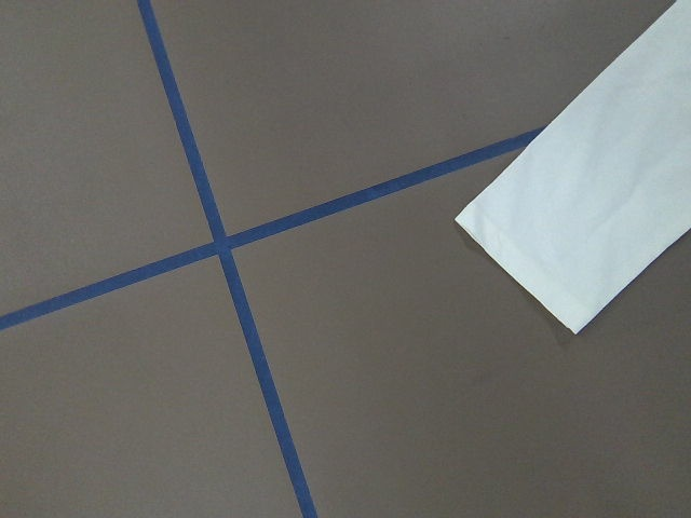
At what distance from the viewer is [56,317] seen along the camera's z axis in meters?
0.37

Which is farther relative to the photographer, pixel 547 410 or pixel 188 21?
pixel 188 21

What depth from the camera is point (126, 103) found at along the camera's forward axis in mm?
387

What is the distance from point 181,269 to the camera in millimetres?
374

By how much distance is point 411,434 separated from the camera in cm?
35.8

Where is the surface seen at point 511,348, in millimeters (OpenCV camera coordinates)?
(120, 63, 365)

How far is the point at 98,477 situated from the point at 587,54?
482mm

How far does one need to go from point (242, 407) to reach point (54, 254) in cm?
18.3

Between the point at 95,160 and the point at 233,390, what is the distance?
8.04 inches

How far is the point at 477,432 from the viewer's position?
14.06 inches

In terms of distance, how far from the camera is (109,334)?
372mm

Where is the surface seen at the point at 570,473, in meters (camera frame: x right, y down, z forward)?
(0.157, 0.148, 0.351)

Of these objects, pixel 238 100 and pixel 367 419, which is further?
pixel 238 100

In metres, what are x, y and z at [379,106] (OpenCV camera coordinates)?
(0.025, -0.118, 0.382)

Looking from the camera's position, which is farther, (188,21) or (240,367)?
(188,21)

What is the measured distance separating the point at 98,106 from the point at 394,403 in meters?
0.32

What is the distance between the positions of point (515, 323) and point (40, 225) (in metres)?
0.36

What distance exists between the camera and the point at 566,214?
36.7 cm

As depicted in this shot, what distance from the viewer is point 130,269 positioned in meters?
0.38

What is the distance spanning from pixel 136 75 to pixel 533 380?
377 millimetres

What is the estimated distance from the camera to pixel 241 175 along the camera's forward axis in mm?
379
